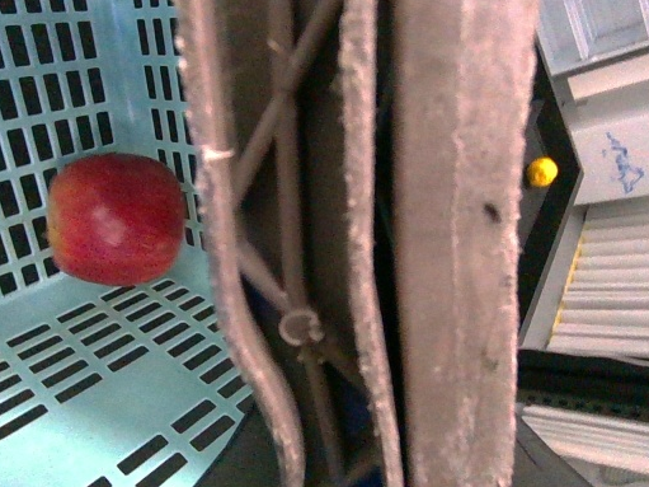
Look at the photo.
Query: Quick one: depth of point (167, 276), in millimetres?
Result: The camera sees point (167, 276) at a depth of 196 mm.
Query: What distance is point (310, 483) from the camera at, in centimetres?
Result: The camera sees point (310, 483) at a depth of 6.3 cm.
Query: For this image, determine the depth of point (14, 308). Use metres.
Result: The range from the camera to point (14, 308) is 0.171 m.
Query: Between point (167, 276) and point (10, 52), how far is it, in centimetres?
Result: The straight-line distance between point (10, 52) and point (167, 276) is 9.2 cm.
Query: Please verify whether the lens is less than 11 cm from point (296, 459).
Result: Yes
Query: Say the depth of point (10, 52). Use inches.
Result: In this image, the depth of point (10, 52) is roughly 6.1 in.
